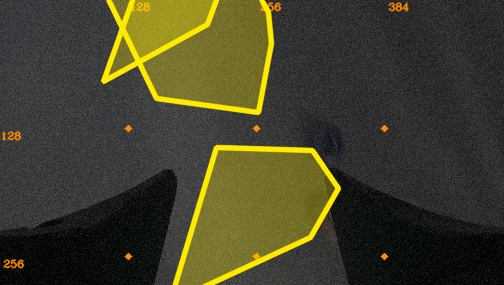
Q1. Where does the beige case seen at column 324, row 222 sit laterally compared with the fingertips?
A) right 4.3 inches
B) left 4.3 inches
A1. A) right 4.3 inches

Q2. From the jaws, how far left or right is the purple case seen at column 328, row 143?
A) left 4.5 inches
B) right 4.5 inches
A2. B) right 4.5 inches

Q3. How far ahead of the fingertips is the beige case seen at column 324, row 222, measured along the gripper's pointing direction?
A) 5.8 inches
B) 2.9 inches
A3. B) 2.9 inches

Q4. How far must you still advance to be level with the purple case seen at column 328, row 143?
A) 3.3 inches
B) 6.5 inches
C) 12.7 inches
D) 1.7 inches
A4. B) 6.5 inches

